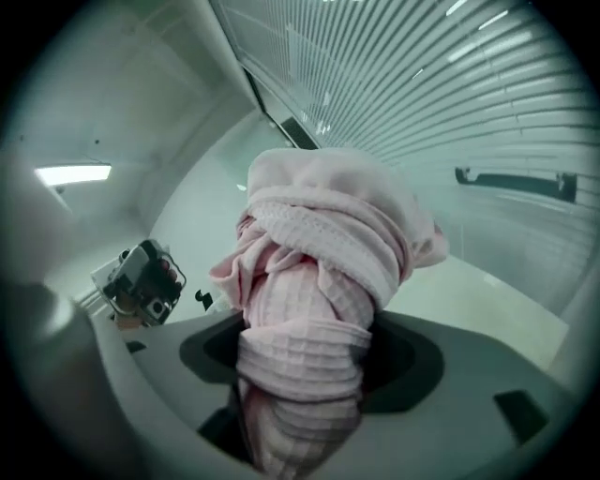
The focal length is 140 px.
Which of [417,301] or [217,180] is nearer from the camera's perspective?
[417,301]

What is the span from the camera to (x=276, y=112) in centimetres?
151.0

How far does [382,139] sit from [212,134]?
89.10 inches

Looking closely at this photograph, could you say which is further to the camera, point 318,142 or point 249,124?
point 249,124

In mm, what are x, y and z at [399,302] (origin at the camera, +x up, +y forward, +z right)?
(-179, 330, 275)

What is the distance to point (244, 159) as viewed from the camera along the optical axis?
1679mm

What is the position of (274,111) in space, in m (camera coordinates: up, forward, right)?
(1.707, 1.499, -0.366)

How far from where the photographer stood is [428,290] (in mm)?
301

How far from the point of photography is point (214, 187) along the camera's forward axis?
5.862 ft

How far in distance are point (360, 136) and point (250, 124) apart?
179.5 cm

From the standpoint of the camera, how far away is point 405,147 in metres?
0.33

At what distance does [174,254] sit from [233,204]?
1.60 meters

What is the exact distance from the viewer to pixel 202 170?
1706mm

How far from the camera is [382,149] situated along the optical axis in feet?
1.39

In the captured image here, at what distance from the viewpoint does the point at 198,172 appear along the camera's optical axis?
171.5 cm

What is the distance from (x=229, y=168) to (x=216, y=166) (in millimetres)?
218

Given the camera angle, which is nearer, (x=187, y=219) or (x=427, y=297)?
(x=427, y=297)
